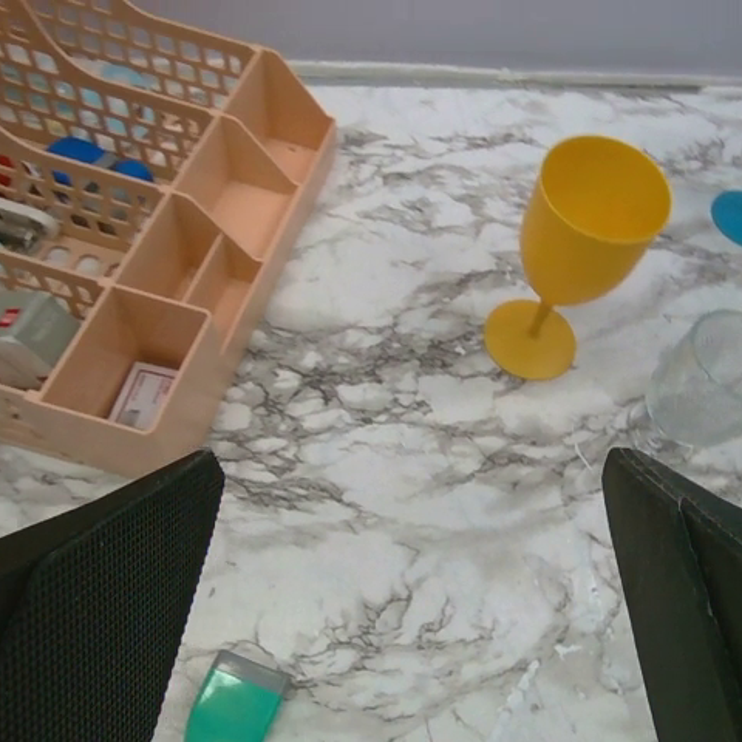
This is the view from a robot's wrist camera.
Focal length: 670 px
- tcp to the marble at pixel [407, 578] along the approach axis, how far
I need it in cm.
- Approximately 9.4 centimeters.
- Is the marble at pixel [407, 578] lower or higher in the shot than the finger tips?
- Lower.
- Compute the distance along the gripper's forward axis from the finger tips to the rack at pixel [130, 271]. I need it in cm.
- Approximately 23.0 centimeters.
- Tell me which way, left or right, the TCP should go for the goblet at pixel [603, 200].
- Right.
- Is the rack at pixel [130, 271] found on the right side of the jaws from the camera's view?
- No.
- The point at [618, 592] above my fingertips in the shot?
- No.
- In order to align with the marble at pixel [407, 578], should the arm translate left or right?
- Left.
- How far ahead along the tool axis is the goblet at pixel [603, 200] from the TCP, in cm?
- Approximately 28.2 centimeters.
